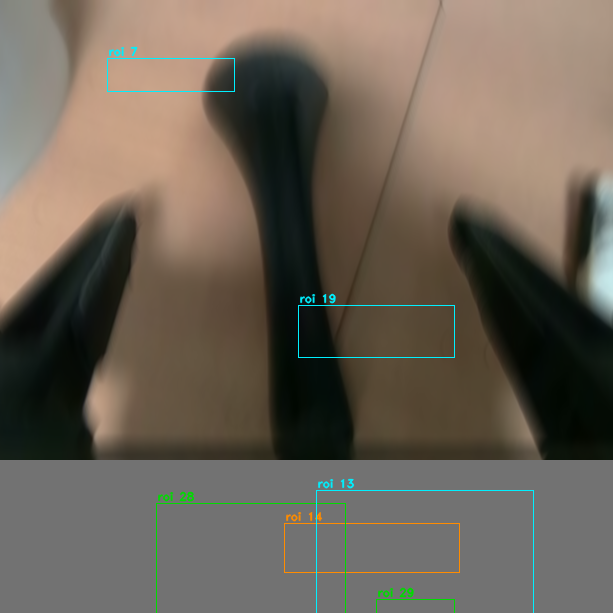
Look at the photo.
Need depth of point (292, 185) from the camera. 14.5 centimetres
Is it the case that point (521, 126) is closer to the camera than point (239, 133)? No
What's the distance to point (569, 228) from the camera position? 16.2 centimetres
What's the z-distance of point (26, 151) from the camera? 15.2 centimetres
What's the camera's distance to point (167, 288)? 14.5 centimetres
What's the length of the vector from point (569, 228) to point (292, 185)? 10.4 centimetres
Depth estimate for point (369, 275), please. 15.5 centimetres
